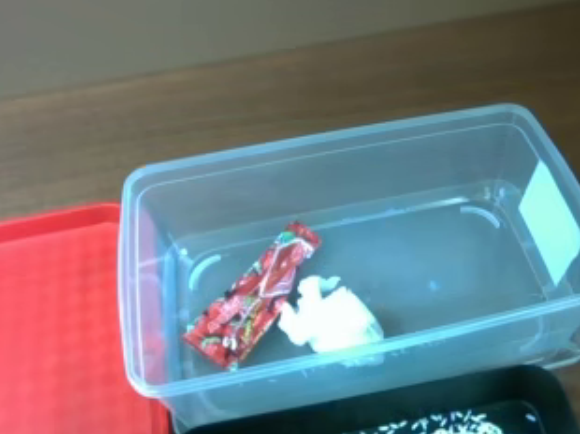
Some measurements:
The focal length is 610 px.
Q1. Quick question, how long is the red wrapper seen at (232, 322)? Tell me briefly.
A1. The longest visible dimension of the red wrapper seen at (232, 322) is 12.9 centimeters.

